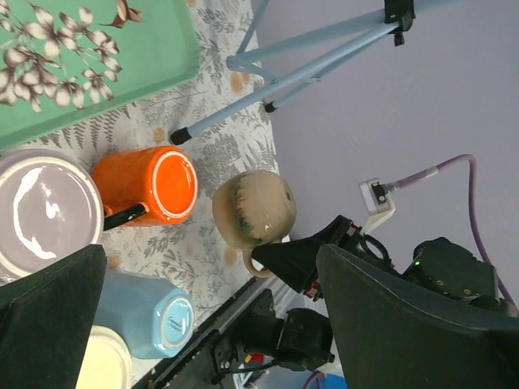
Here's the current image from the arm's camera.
Can you tell me if the mug handle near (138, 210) is right or left of the tray near (5, 65) in this shot?
(A) left
(B) right
Answer: B
Would the light blue mug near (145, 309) be too far away for the gripper fingertips to reach if they can move at most 10 centimetres in a straight line?
(A) No
(B) Yes
Answer: B
Hey, in this wrist-cam shot, is the light blue mug down or up from the tray near (5, 65)?
(A) up
(B) down
Answer: B
Is the mug handle down or up from the light blue mug as it appears in the image?
(A) down
(B) up
Answer: B
